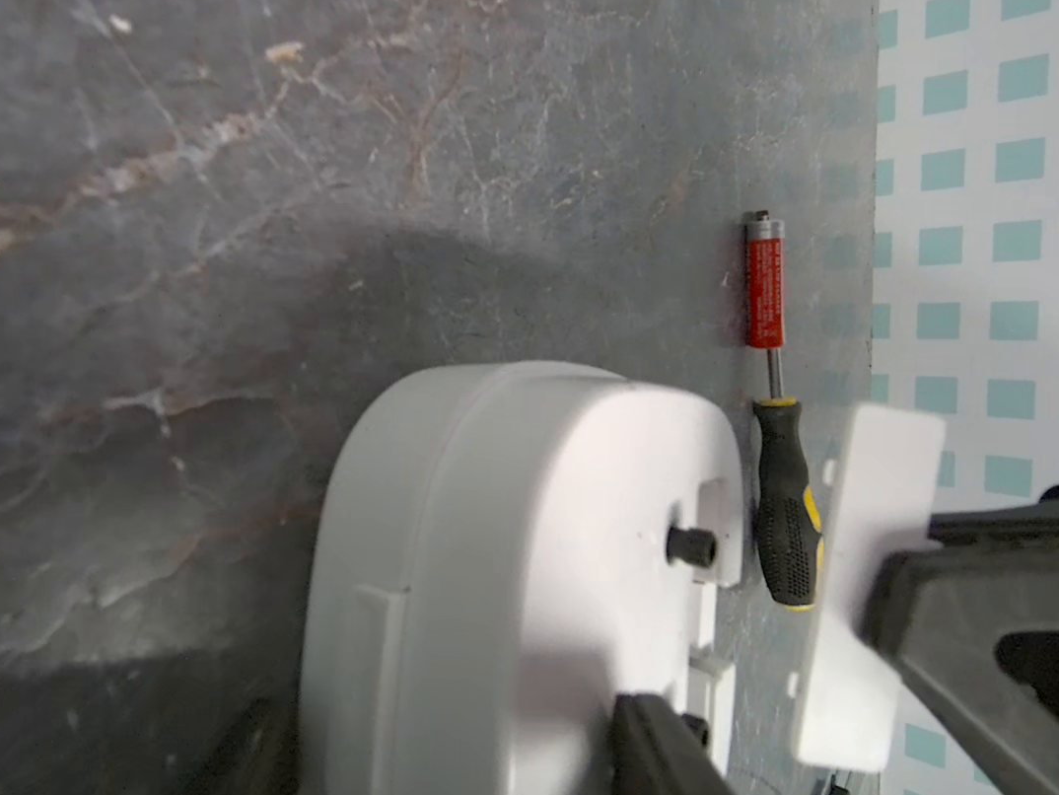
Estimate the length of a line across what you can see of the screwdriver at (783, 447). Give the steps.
Real span ≈ 15.1 cm
Opposite edges: (775, 220), (790, 607)
Span in the image = √((790 - 775)² + (607 - 220)²) = 387 px
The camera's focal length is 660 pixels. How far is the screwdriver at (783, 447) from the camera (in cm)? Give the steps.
Distance from the camera = focal length × real span / span in the image = 660 × 15.1 / 387 = 25.8 cm
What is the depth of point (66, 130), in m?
0.075
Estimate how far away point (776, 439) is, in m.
0.278
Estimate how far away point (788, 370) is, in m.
0.332
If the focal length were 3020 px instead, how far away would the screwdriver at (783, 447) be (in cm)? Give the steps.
Distance from the camera = focal length × real span / span in the image = 3020 × 15.1 / 387 = 117.8 cm
